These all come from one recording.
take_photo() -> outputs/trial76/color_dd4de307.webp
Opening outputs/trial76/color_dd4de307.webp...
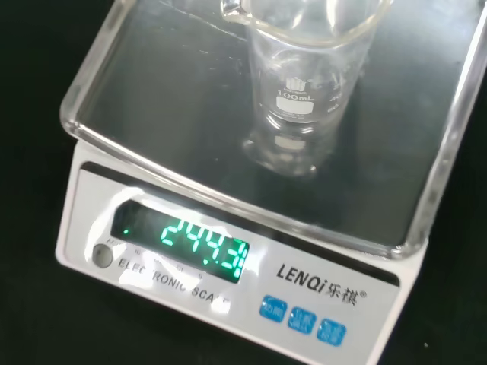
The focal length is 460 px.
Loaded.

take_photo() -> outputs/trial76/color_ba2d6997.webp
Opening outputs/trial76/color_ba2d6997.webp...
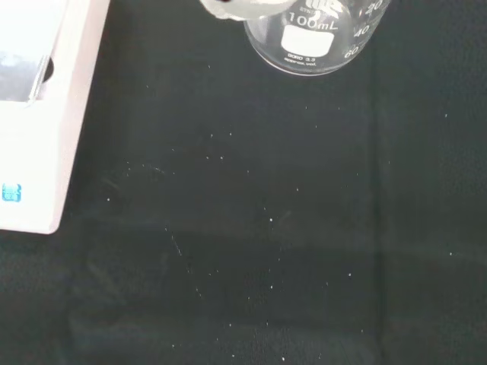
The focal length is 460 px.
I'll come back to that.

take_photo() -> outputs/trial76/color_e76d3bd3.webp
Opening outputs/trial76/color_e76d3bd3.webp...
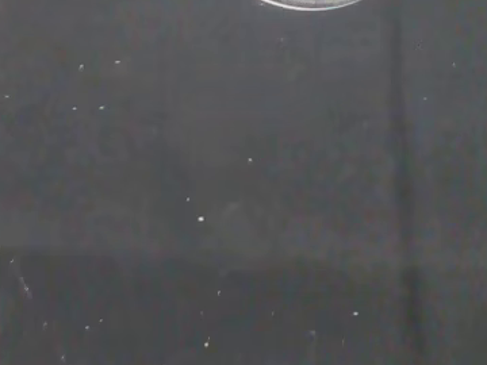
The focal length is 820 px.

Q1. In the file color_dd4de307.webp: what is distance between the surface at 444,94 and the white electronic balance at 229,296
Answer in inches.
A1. 6.0 in

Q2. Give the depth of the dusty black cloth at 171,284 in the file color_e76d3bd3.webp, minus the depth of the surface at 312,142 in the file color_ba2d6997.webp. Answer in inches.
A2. -2.7 in

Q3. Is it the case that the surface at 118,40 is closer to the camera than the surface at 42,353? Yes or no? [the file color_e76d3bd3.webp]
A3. no

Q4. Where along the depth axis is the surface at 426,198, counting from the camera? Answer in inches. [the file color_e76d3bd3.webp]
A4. 14.3 in

